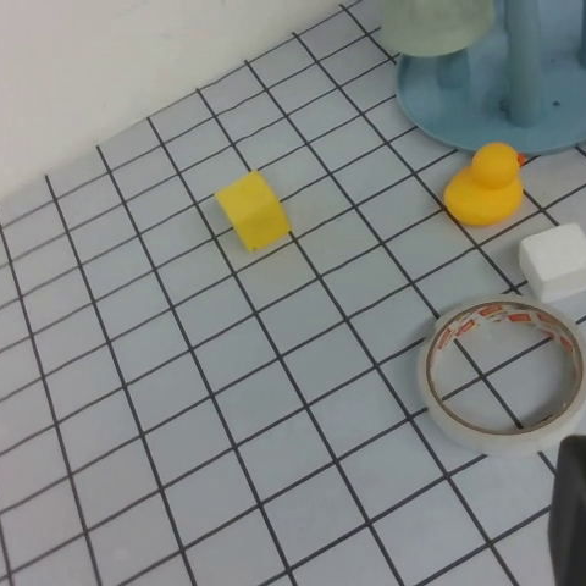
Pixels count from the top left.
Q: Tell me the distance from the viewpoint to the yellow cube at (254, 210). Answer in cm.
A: Around 49.9 cm.
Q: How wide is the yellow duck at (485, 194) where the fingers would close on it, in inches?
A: roughly 2.2 in
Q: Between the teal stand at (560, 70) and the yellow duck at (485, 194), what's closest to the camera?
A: The yellow duck is nearer the lens.
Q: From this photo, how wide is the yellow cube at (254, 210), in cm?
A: Just about 3.4 cm.
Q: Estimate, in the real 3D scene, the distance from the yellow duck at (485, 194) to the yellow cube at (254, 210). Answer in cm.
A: Just about 15.2 cm.
